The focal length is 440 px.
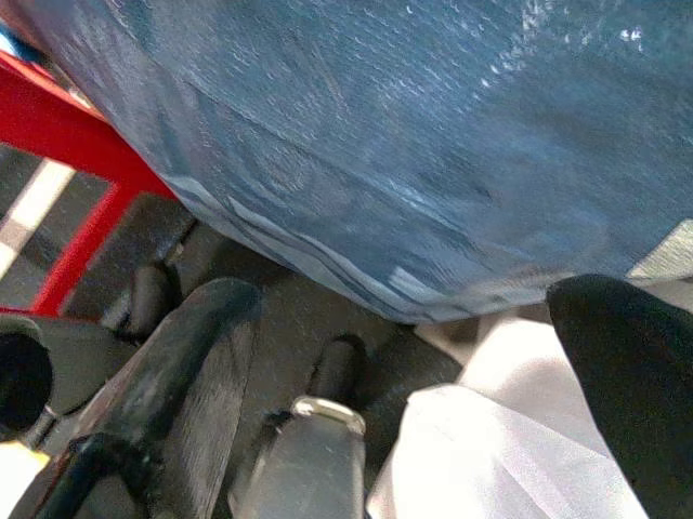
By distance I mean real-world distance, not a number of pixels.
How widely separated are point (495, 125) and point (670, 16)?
0.050 metres

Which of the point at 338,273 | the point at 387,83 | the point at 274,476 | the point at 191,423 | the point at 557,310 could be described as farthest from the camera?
the point at 338,273

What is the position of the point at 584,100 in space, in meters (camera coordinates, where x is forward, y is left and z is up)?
(0.117, -0.064, 0.041)

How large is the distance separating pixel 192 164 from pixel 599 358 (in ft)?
0.889

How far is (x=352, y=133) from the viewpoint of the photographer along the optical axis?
16.8cm

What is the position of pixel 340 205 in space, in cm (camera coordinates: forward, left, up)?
(22.5, 0.4, 2.5)

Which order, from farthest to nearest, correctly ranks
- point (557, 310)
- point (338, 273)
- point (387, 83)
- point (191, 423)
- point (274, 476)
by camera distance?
point (338, 273)
point (274, 476)
point (387, 83)
point (557, 310)
point (191, 423)

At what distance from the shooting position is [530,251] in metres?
0.190

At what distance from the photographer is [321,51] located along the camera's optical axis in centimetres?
14.0

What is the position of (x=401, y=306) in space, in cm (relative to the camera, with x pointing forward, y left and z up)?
(34.9, -4.3, -4.2)

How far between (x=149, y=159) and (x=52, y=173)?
494mm

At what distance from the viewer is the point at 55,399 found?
38.8cm

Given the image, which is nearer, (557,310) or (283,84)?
(557,310)

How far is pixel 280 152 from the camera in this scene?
20.6cm

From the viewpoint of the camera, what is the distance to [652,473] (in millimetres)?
71

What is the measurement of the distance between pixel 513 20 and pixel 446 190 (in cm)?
7.4

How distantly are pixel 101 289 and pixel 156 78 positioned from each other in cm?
59.0

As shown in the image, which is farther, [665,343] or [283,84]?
[283,84]

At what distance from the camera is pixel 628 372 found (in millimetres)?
74

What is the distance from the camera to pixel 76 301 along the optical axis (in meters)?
0.696

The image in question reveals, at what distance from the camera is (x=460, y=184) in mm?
166

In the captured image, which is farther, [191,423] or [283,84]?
[283,84]
